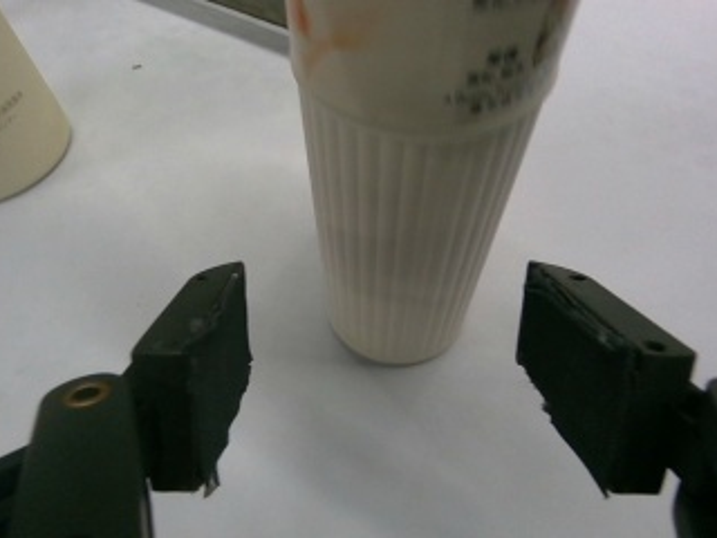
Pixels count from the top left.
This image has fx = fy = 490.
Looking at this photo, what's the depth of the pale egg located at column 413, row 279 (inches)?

The camera can't see the pale egg from here.

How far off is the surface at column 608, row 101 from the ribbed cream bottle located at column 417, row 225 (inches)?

roughly 8.1 in

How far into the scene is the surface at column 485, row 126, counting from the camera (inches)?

roughly 3.8 in

